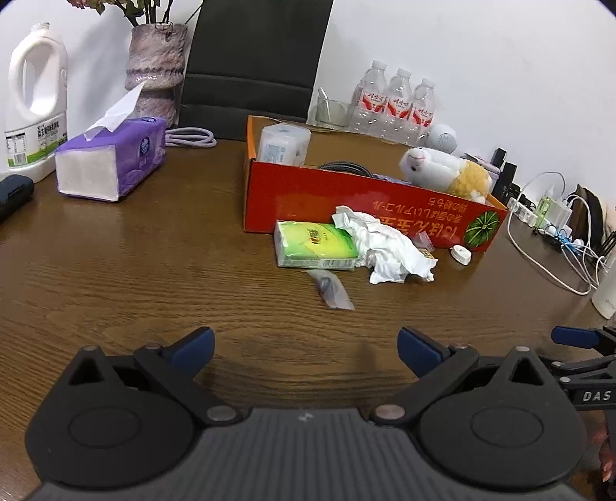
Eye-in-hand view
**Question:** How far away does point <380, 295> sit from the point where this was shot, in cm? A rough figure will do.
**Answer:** That's 23 cm.

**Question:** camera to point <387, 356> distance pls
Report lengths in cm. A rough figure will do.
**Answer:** 18 cm, roughly.

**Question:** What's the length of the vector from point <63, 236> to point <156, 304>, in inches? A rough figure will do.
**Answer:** About 6 in, straight-line.

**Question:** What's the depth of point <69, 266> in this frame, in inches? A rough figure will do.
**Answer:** Roughly 7 in.

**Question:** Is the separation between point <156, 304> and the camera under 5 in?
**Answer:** No

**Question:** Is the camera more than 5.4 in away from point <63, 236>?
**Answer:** Yes

